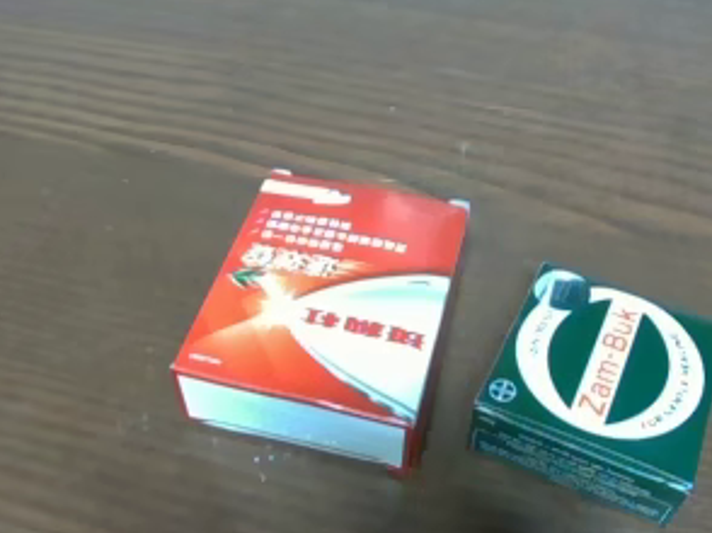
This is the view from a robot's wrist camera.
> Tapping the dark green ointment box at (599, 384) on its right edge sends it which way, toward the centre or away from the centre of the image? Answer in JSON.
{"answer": "toward the centre"}
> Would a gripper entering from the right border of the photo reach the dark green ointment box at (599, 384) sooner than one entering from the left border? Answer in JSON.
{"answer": "yes"}
